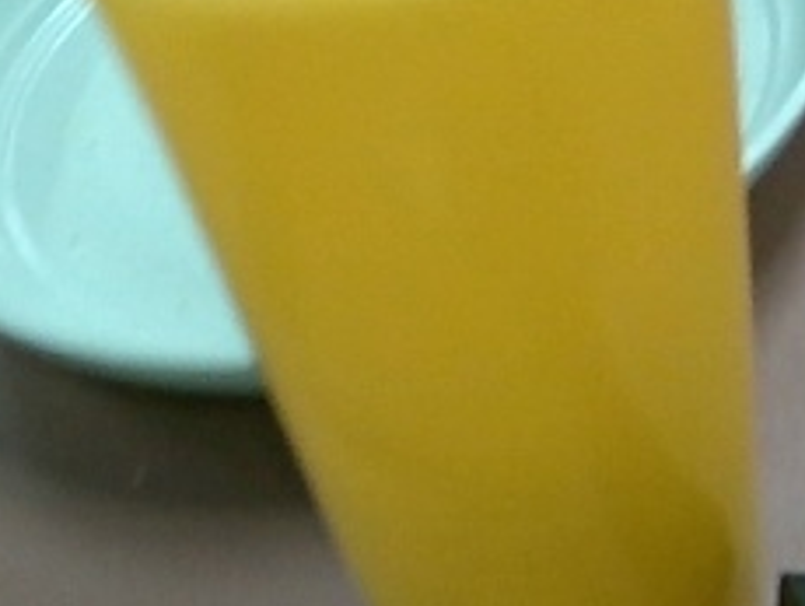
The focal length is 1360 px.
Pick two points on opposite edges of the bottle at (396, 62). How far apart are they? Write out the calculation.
Actual size ≈ 4.1 cm
Endpoints: (137, 78), (728, 42)
Apparent size = √((728 - 137)² + (78 - 42)²) = 592 px
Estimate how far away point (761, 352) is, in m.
0.221
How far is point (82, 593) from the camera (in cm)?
20.5
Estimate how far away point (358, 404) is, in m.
0.105
